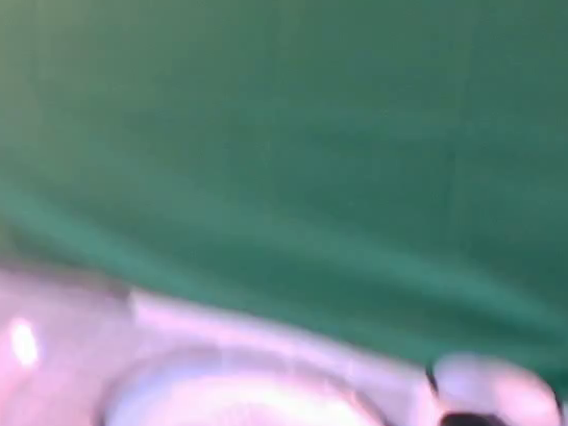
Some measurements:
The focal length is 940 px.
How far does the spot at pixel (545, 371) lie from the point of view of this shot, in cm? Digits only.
65.0
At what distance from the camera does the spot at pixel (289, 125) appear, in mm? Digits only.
629
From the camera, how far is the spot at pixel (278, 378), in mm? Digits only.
589
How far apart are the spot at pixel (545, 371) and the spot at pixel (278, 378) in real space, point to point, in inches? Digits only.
7.5
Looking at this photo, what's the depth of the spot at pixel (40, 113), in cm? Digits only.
67.4
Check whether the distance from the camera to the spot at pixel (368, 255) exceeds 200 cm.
No
